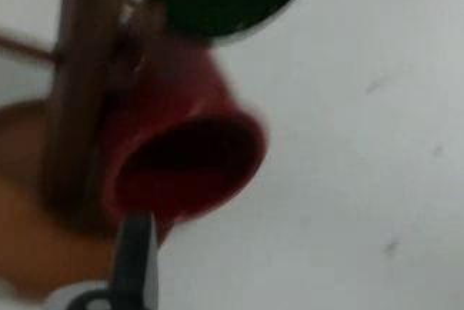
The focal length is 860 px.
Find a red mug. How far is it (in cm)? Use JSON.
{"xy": [183, 150], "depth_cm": 55.1}
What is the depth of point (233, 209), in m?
0.58
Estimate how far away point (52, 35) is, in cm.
64.7
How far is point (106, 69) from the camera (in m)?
0.45
